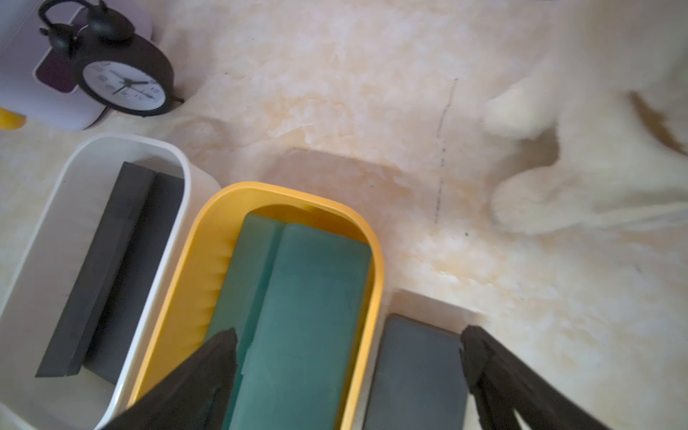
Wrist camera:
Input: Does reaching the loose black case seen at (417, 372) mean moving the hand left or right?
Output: Hmm, right.
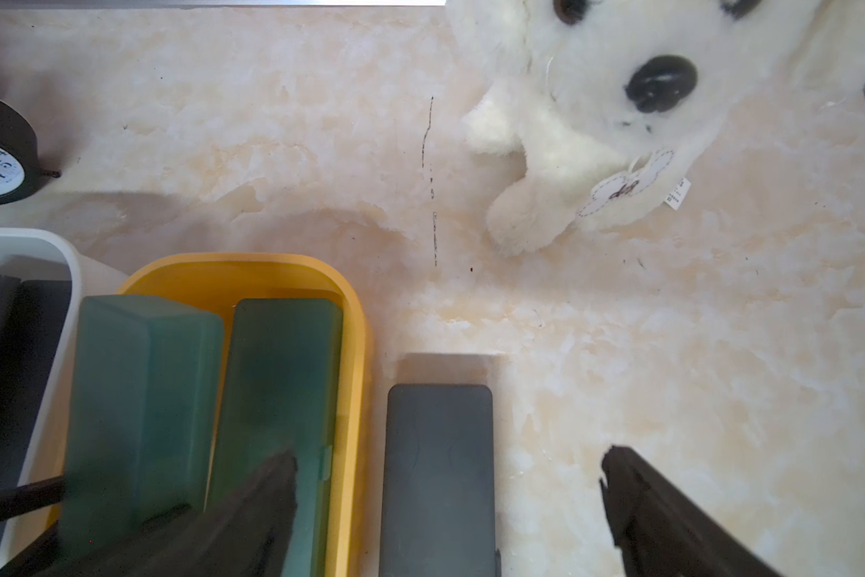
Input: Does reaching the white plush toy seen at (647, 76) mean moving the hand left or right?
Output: Hmm, right.
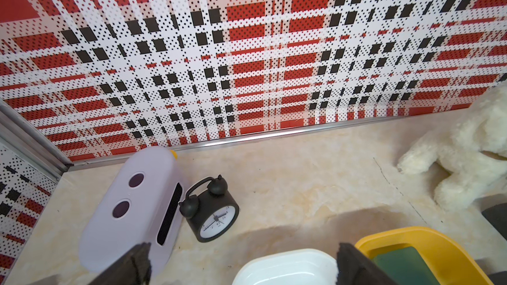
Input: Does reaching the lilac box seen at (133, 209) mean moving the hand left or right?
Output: Hmm, left.
